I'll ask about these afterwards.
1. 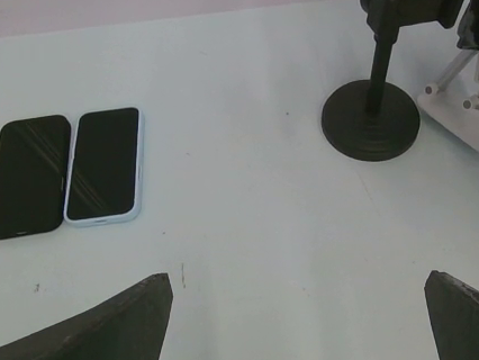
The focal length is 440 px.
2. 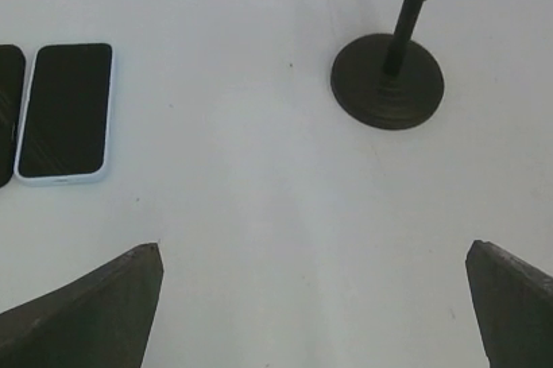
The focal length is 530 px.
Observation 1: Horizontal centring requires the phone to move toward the right.
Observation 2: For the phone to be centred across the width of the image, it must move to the right.
